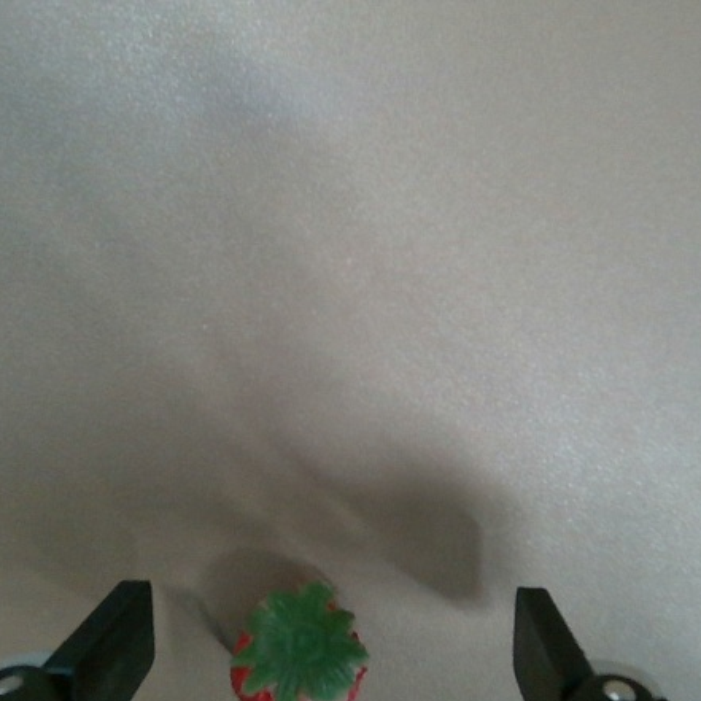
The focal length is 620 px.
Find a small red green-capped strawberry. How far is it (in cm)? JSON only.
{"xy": [299, 658], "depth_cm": 14.3}
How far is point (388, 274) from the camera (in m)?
0.146
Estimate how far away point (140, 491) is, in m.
0.150
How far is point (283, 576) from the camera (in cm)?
15.6
